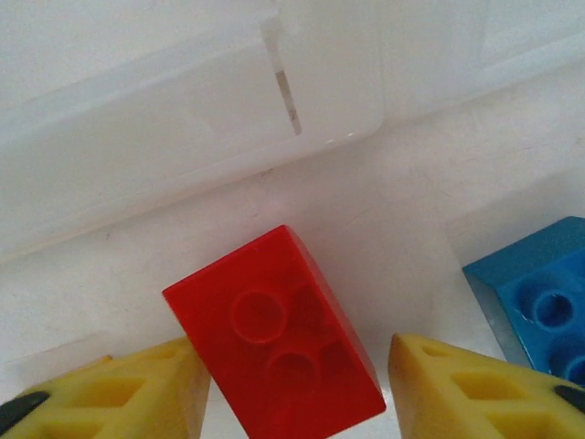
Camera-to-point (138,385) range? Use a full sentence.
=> Seen from the camera, point (138,385) lies at a depth of 7.1 centimeters.
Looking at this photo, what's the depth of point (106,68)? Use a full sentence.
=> Relative to the camera, point (106,68) sits at a depth of 9.5 centimeters.
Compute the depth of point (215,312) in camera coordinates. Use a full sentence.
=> The distance from the camera to point (215,312) comes out to 7.8 centimeters.
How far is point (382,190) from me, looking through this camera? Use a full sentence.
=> Seen from the camera, point (382,190) lies at a depth of 9.6 centimeters.
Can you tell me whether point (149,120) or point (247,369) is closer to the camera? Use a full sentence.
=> Out of point (149,120) and point (247,369), closest to the camera is point (149,120).
